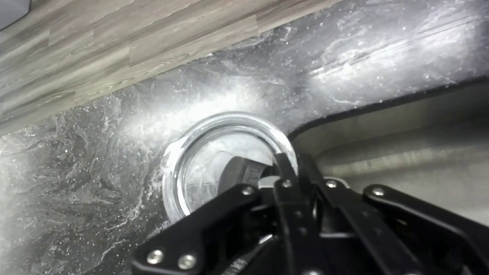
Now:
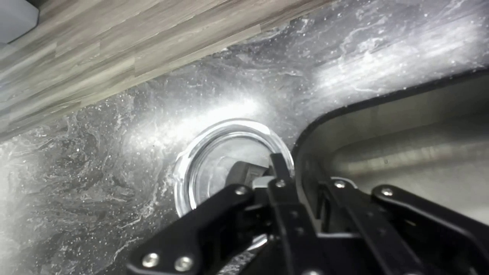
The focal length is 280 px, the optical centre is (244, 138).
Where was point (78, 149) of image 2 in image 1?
[66, 150]
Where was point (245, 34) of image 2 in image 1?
[240, 26]
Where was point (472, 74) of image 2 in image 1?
[445, 89]
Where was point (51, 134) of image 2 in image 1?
[40, 134]
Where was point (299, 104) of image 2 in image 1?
[280, 113]
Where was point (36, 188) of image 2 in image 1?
[26, 187]
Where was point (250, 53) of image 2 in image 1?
[234, 60]
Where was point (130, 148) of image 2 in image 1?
[117, 151]
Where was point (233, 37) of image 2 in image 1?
[230, 27]
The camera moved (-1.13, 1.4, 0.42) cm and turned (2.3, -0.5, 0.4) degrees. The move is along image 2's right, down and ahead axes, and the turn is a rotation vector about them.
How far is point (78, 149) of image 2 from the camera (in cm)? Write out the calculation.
In image 1: (66, 150)
Lens distortion: small
Without the rotation = (66, 150) rotated by (-2.3, 0.5, -0.4) degrees = (69, 162)
Disparity in y = 162 − 149 = 13 px
Pixels from centre = 162 − 138 = 24 px
Depth = (focal length × move down − pixels from centre × move ahead) / disparity = (280 × 1.4 − 24 × 0.42) / 13 = (392 − 10.08) / 13 = 381.92 / 13 = 29.4 cm
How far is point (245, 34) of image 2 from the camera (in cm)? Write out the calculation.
In image 1: (240, 26)
Lens distortion: small
Without the rotation = (240, 26) rotated by (-2.3, 0.5, -0.4) degrees = (242, 39)
Disparity in y = 39 − 34 = 5 px, too small to triangulate
Estimated depth ≈ 125.4 cm
